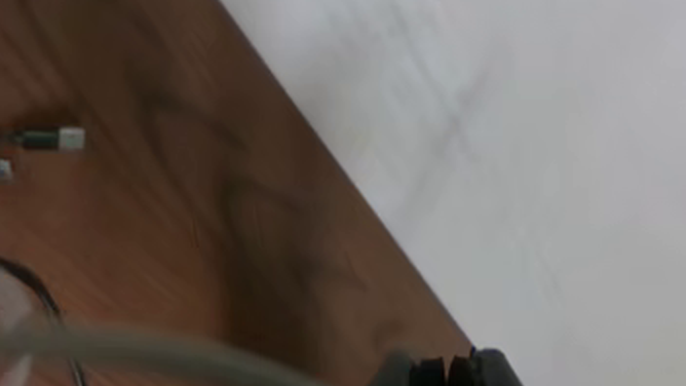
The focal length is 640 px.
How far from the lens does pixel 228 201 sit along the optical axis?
512 millimetres

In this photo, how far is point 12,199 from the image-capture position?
392mm

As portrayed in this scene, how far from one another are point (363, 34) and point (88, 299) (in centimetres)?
25.5

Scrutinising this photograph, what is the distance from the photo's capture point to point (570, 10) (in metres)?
0.38

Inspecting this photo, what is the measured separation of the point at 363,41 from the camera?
1.563ft

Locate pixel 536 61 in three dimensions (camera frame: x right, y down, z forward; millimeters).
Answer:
(134, -91, 421)

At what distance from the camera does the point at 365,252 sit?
0.64 m

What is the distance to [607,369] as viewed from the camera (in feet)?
2.38

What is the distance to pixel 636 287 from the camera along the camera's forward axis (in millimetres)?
576

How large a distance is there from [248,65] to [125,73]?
0.11 meters

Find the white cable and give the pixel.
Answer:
(110,347)

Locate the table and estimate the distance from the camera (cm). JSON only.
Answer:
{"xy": [285, 162], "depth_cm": 56.0}

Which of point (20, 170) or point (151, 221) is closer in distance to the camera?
point (20, 170)

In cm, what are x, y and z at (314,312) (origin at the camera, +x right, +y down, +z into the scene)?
(-2.2, 10.7, 58.4)

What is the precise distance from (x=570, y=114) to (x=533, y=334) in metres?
0.36

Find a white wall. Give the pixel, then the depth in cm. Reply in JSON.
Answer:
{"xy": [558, 104], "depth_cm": 44.2}

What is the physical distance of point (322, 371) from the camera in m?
0.59

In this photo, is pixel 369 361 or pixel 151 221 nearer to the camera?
pixel 151 221

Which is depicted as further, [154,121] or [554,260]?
[554,260]

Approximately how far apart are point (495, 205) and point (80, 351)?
340 millimetres
